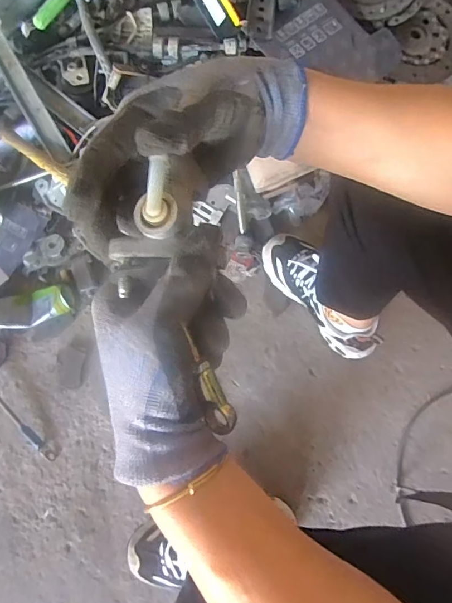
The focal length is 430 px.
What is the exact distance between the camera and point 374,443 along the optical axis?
2.593ft

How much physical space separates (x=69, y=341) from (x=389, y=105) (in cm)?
69.2

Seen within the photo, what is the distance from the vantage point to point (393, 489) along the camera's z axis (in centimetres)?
77.0

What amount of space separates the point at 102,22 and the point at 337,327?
76.3 cm

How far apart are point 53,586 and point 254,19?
104.6cm

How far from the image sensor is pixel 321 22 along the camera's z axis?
815 millimetres

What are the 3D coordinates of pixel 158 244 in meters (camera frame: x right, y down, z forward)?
(-0.038, -0.032, 0.233)

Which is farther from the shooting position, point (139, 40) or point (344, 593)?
point (139, 40)

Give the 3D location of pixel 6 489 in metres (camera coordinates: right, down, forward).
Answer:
(-0.377, 0.319, 0.732)

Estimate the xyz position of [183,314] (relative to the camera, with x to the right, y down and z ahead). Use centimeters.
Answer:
(-2.2, 0.6, 21.9)

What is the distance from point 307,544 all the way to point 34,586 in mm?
653

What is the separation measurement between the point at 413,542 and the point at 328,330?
1.338 feet

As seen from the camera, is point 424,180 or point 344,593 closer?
point 344,593

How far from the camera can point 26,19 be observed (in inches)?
34.11

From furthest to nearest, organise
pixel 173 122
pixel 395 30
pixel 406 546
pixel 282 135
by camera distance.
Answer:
pixel 395 30
pixel 406 546
pixel 282 135
pixel 173 122

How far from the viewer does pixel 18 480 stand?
2.414 feet

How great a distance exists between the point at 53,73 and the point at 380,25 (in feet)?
2.270

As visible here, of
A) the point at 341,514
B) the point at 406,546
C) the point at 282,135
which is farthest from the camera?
the point at 341,514

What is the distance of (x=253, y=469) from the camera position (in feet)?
2.499

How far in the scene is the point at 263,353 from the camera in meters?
0.827

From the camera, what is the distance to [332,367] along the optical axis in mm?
820

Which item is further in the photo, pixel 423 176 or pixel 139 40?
pixel 139 40

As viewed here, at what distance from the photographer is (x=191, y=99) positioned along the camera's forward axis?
234 mm
